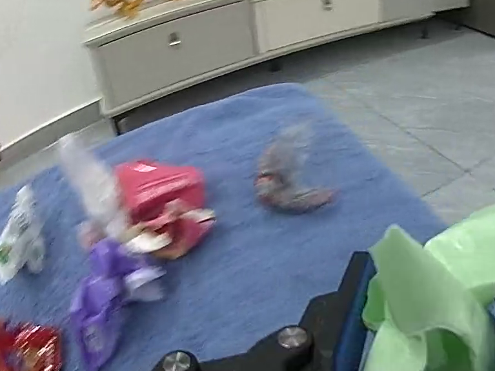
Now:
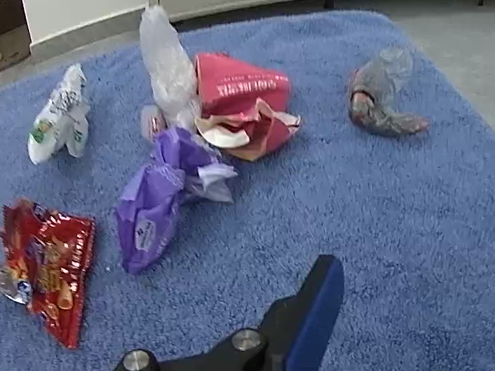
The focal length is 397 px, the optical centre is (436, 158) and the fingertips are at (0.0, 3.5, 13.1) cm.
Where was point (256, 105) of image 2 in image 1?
[170, 208]
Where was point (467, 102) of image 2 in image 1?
[376, 161]
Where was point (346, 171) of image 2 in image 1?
[261, 254]
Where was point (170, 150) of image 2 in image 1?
[101, 262]
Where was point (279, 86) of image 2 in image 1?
[195, 182]
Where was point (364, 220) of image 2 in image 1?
[280, 299]
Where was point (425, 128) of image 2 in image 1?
[331, 198]
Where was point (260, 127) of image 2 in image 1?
[178, 226]
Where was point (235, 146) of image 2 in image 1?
[158, 248]
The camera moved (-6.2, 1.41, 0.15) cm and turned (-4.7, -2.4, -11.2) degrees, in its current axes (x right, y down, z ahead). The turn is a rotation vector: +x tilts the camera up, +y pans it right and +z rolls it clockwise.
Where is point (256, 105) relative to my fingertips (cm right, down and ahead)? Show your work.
In image 1: (170, 208)
Lens distortion: too large to triangulate
Estimated depth: about 24.0 cm
Right of the camera: about -11.8 cm
Down from the camera: about -3.4 cm
From the fingertips = (right, down, depth) - fingertips = (-11.8, -3.4, 24.0) - (0.0, 3.5, 13.1) = (-11.8, -6.9, 10.9) cm
Is that point where the fingertips would close? no
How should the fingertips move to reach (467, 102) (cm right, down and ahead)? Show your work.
In image 1: (376, 161)
Lens distortion: small
Corrected for the turn = (376, 161) rotated by (4.7, 2.4, 11.2) degrees = (396, 119)
Shift in x = 396 - 467 = -71 px
Pixels from centre = 396 - 436 = -40 px
Depth = (focal length * move right - pixels from centre * move ahead) / shift = (397 * (-6.2) - (-40) * 0.15) / (-71) = (-2461.4 - (-6)) / (-71) = -2455.4 / (-71) = 34.6 cm
Right of the camera = (x - centre x) * depth / focal length = (467 - 436) * 34.6 / 397 = 2.7 cm
Down from the camera = (y - centre y) * depth / focal length = (102 - 158) * 34.6 / 397 = -4.9 cm
From the fingertips = (right, down, depth) - fingertips = (2.7, -4.9, 34.6) - (0.0, 3.5, 13.1) = (2.7, -8.4, 21.5) cm
Is that point where the fingertips would close? no
